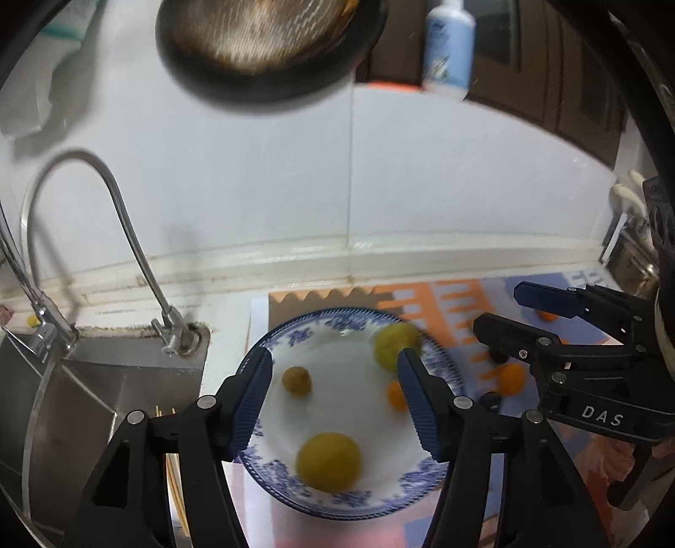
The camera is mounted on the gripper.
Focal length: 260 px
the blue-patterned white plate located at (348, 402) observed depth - 22.0 cm
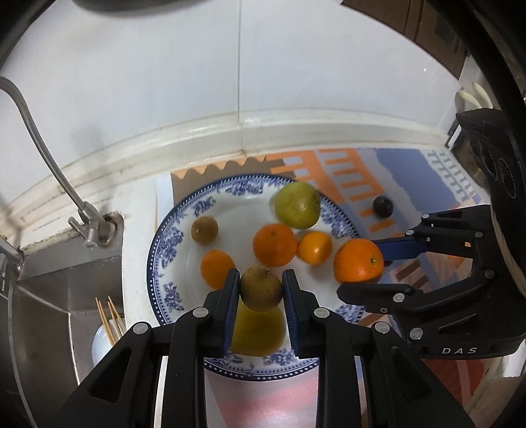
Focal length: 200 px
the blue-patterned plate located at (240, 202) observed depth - 22.8 cm
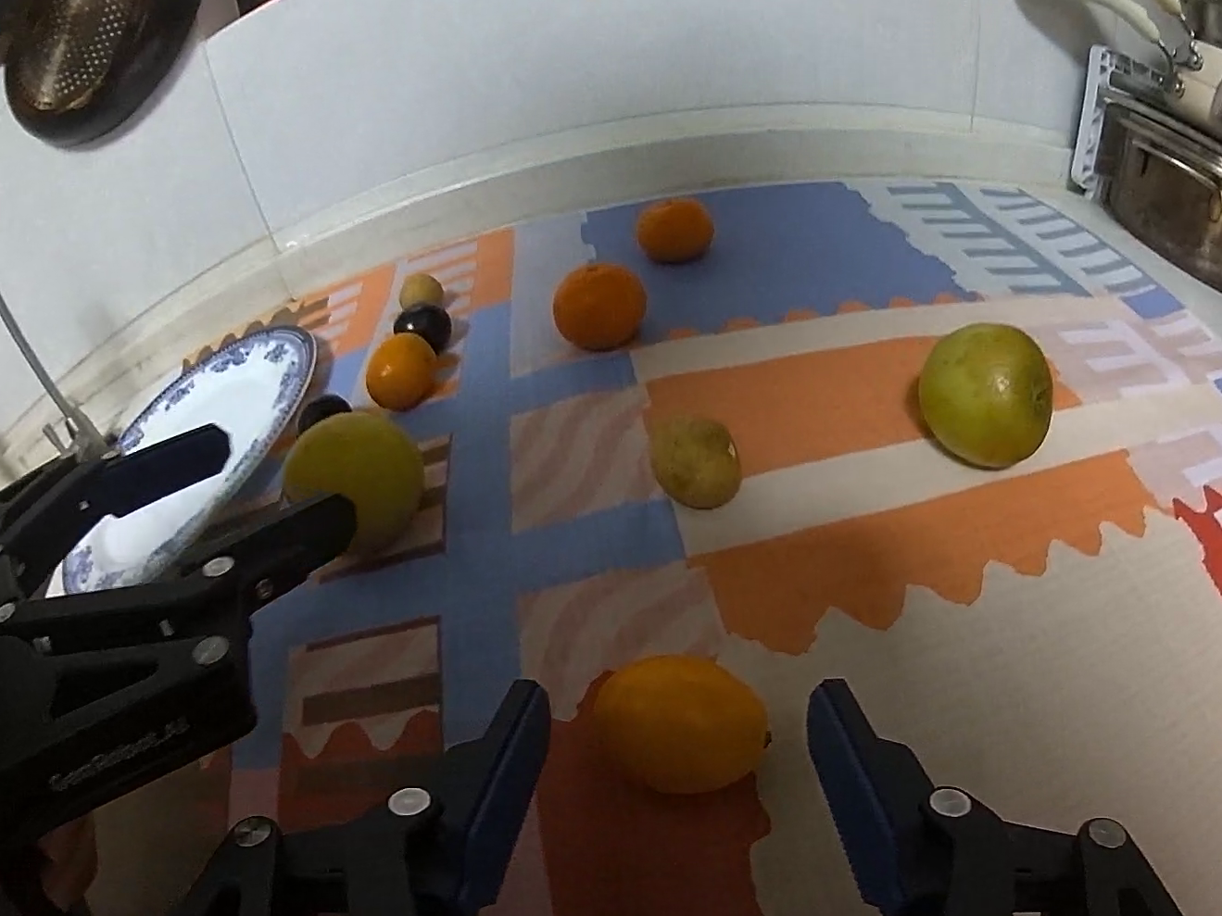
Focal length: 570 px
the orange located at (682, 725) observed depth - 11.5 cm
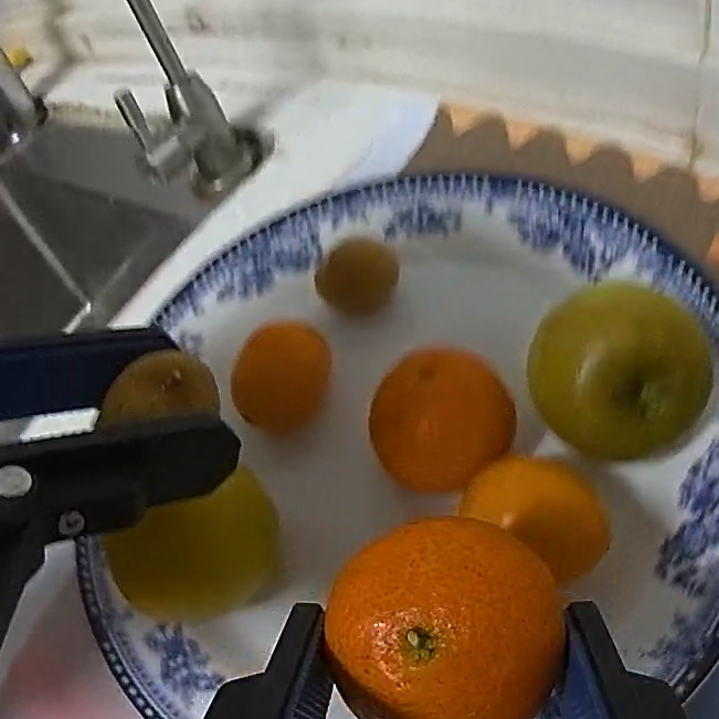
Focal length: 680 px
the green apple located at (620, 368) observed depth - 16.0 cm
